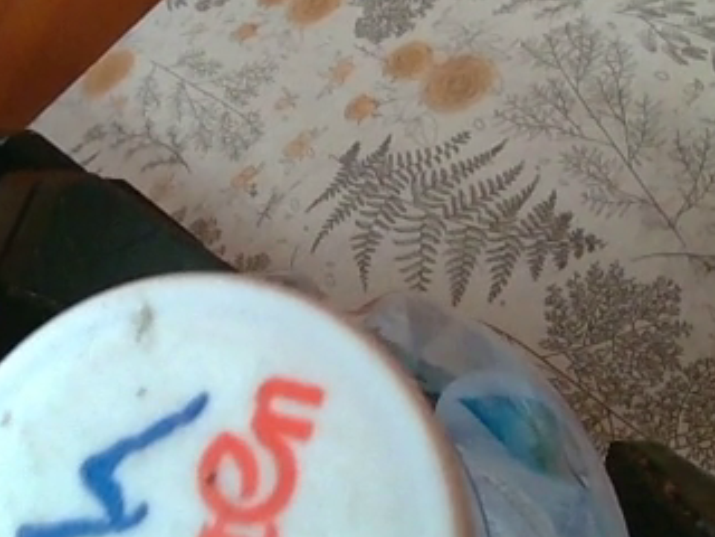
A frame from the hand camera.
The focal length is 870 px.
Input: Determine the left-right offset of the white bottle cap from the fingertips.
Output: Approximately 1 cm to the left.
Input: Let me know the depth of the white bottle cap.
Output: That's 6 cm.
